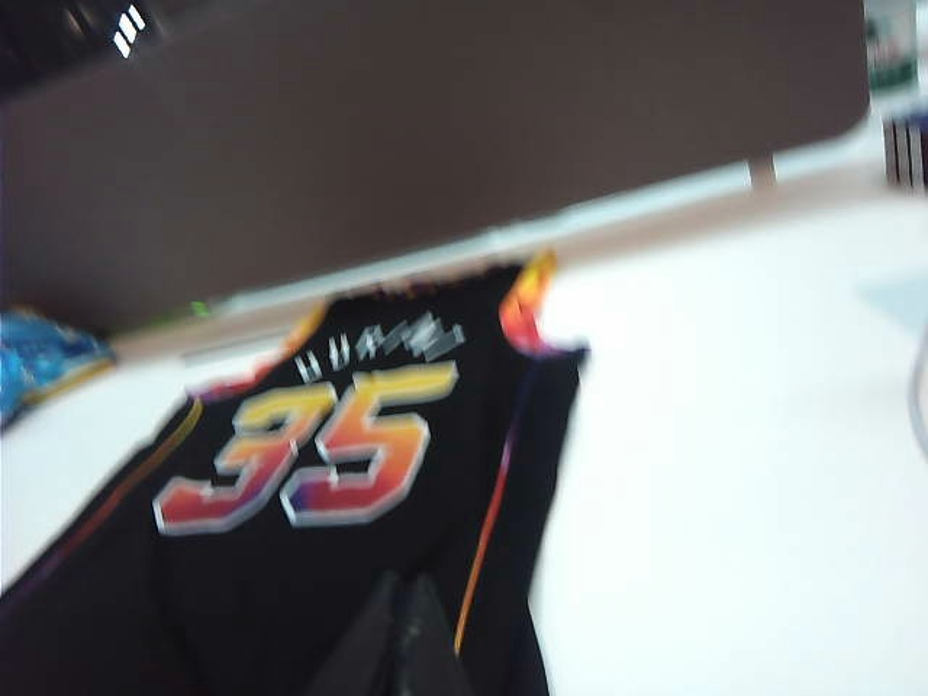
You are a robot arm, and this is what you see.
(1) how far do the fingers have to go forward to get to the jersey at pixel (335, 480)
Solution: 29.3 cm
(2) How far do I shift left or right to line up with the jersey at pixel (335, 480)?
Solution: left: 9.6 cm
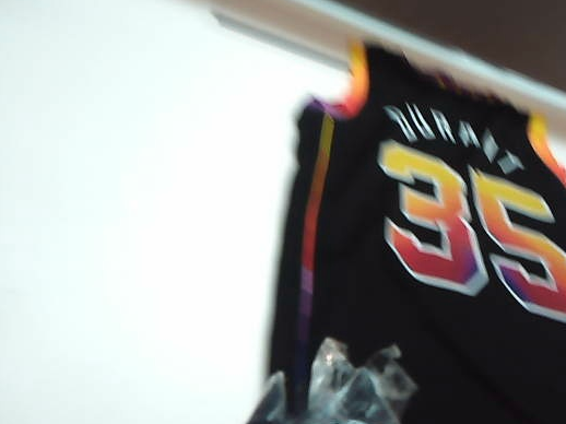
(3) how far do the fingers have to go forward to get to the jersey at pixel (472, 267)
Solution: 29.0 cm
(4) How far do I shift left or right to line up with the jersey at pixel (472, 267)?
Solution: right: 12.3 cm
